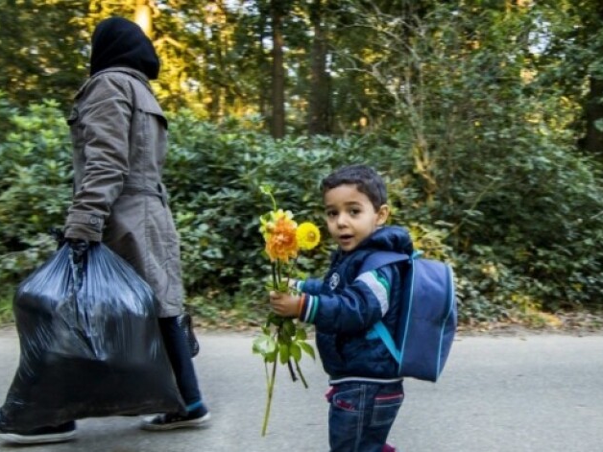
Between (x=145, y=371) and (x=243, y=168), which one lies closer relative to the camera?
(x=145, y=371)

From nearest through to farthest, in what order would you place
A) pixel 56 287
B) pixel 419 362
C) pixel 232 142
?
pixel 419 362
pixel 56 287
pixel 232 142

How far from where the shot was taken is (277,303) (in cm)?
205

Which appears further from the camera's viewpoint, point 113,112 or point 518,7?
point 518,7

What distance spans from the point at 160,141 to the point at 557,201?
4495 mm

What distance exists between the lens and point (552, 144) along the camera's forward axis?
6.15 m

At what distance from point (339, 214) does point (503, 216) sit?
14.8 ft

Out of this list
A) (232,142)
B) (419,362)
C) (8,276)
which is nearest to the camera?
(419,362)

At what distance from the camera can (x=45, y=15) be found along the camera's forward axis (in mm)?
10817

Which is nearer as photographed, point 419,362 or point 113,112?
point 419,362

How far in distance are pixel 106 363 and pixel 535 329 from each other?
12.4ft

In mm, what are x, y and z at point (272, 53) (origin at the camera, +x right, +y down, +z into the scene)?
(-496, -2927, 11100)

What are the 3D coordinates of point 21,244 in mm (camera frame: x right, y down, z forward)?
(-2387, 156, 5579)

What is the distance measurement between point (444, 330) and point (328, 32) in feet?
25.5

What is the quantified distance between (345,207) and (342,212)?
0.06 ft

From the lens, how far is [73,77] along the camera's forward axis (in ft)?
34.5

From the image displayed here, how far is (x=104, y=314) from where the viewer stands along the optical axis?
8.47 ft

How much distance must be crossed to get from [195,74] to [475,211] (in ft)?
24.5

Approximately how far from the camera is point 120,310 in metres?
2.61

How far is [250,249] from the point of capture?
586 cm

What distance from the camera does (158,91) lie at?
1122 centimetres

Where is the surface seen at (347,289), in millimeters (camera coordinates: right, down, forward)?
(146, 203, 2104)

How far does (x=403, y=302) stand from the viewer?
2.15m
